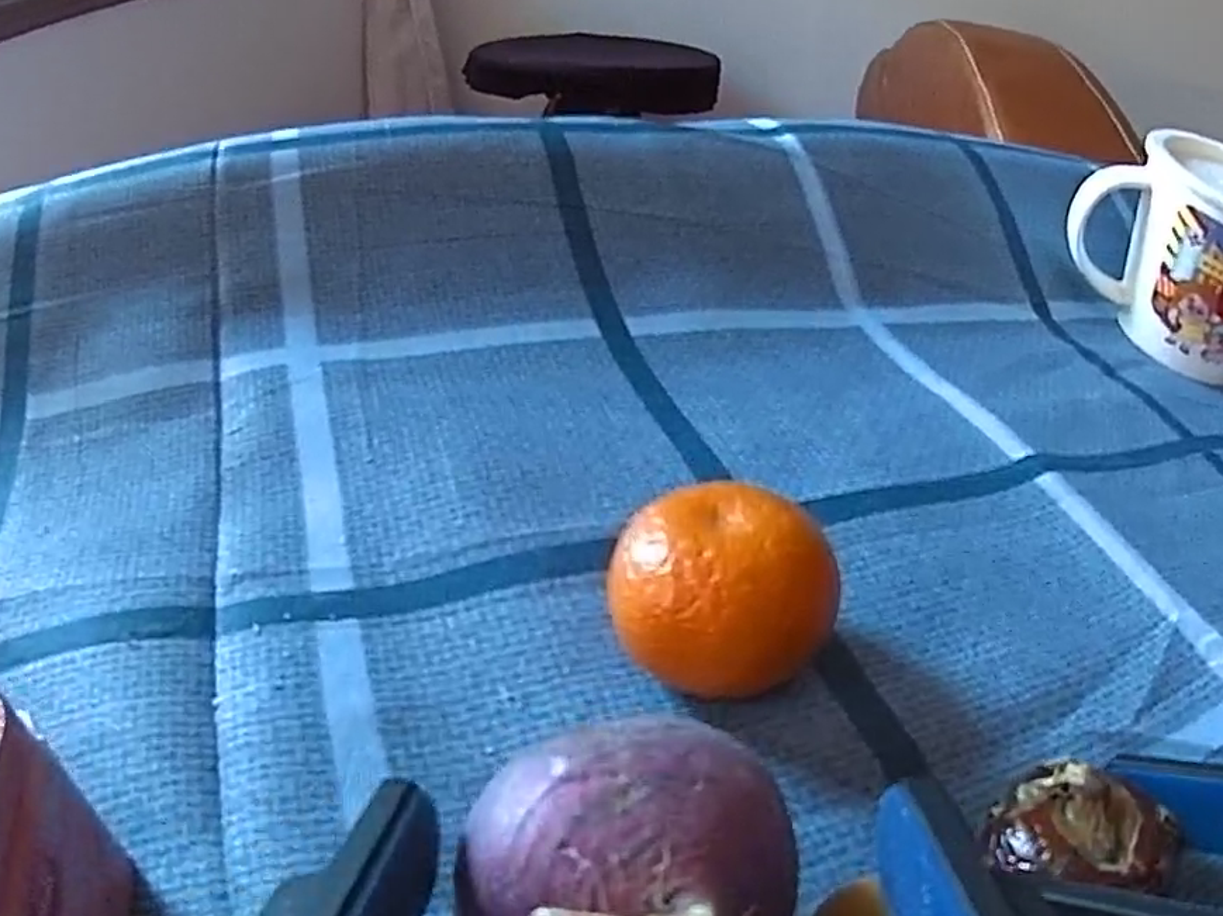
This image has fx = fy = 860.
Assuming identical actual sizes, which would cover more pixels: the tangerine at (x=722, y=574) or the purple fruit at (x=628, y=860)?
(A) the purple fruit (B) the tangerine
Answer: A
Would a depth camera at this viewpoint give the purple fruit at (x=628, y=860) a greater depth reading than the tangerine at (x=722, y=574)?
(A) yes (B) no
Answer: B
